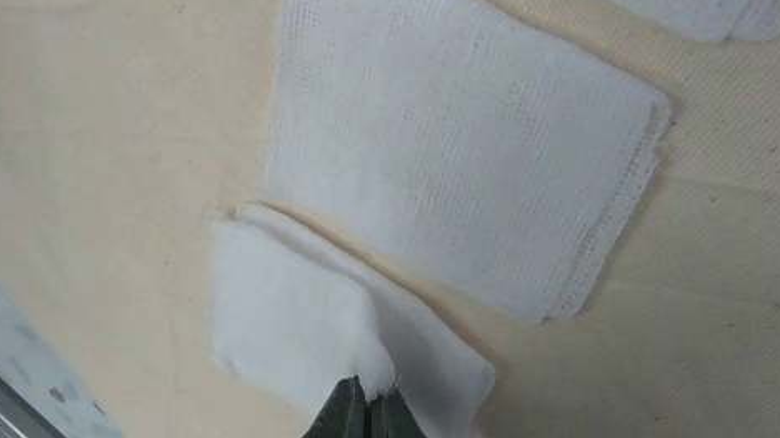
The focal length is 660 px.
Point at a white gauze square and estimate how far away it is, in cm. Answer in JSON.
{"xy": [470, 144], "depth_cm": 11.0}
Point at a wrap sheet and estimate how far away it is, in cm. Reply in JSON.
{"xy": [64, 65], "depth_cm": 15.5}
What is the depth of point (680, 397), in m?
0.116
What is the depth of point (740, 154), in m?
0.089
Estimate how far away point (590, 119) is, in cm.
9.6
